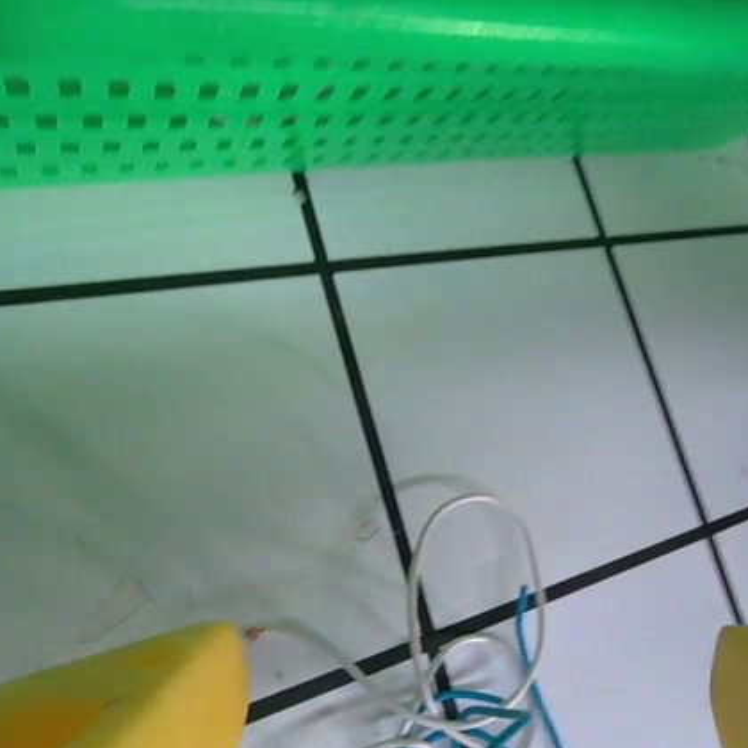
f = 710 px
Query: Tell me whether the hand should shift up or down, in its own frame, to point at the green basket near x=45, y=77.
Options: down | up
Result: up
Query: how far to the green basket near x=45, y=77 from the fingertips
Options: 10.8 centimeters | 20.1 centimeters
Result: 10.8 centimeters
